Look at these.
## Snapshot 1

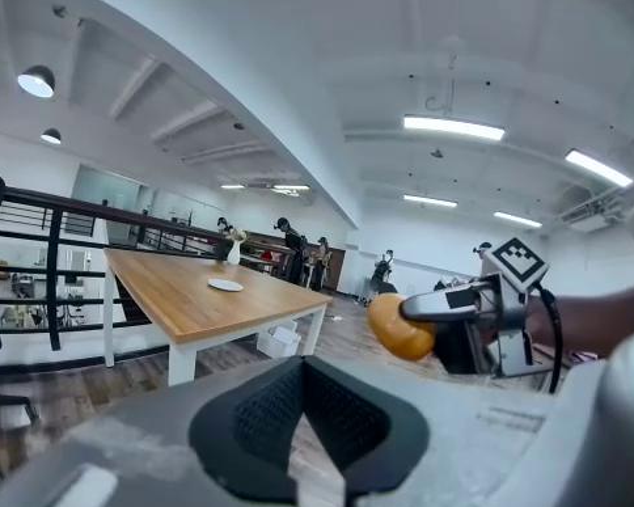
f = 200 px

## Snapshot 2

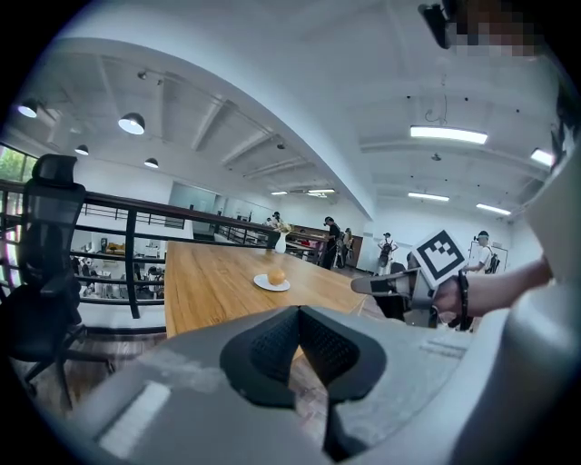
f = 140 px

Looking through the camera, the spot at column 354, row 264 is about five hundred nineteen centimetres away.
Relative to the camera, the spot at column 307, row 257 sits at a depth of three hundred six centimetres.
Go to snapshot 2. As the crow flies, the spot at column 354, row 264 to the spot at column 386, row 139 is four hundred forty-two centimetres.
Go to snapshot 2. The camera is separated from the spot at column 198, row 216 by ninety-five centimetres.
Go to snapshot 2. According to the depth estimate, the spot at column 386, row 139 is two hundred forty-three centimetres from the camera.
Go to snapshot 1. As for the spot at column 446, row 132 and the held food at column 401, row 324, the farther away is the spot at column 446, row 132.
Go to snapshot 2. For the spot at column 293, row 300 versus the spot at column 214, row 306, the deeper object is the spot at column 293, row 300.
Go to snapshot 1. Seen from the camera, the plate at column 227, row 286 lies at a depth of eighty-three centimetres.
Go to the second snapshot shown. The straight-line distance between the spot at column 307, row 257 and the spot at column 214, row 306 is two hundred eighty-one centimetres.
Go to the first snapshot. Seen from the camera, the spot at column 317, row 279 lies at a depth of five hundred sixty-seven centimetres.
